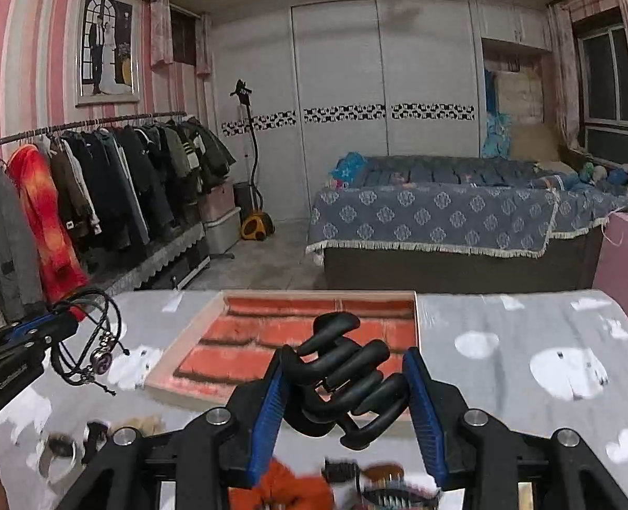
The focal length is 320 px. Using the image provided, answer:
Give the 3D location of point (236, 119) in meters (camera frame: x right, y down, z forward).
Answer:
(-0.913, -1.571, 3.431)

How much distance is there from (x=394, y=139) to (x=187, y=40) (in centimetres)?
257.3

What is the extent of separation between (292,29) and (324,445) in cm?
377.5

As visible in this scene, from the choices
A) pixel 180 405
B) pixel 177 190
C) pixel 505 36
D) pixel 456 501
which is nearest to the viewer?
pixel 456 501

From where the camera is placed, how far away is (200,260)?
8.751 ft

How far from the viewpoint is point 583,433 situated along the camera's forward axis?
0.650ft

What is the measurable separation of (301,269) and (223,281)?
0.626 meters

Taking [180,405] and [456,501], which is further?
[180,405]

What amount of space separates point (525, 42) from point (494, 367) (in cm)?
383.9

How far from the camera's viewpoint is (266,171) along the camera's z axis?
3.595 m

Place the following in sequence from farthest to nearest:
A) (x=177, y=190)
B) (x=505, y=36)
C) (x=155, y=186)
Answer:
(x=505, y=36)
(x=177, y=190)
(x=155, y=186)

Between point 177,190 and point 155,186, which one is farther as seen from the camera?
point 177,190

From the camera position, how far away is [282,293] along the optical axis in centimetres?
52.3

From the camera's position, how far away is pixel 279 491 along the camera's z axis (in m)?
0.201

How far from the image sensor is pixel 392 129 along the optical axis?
318.2 centimetres

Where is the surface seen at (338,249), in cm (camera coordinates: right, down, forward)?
(12.2, -2.9, 160.7)

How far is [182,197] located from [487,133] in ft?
9.973

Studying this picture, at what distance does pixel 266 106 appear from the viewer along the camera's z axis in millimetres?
3323

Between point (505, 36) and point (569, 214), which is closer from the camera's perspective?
point (569, 214)

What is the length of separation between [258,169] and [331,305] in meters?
3.347

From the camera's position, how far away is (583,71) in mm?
2018

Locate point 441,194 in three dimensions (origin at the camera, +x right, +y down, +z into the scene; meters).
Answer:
(0.598, -0.295, 1.424)

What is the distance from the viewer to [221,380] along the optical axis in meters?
0.382
